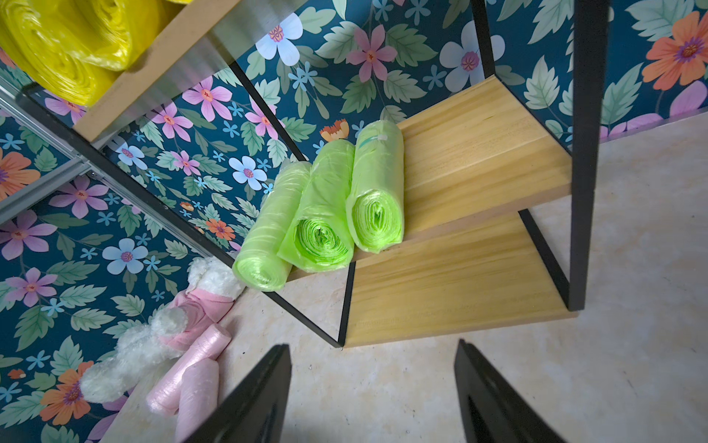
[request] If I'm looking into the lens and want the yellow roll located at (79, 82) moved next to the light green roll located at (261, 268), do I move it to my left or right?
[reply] Left
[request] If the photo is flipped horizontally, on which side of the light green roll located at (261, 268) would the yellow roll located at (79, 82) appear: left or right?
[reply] Right
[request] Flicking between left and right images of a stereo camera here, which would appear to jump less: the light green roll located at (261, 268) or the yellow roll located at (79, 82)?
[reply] The light green roll
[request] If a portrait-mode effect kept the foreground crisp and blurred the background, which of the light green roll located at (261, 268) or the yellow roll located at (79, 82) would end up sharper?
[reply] The yellow roll
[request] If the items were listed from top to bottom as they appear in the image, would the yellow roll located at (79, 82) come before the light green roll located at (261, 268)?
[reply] Yes
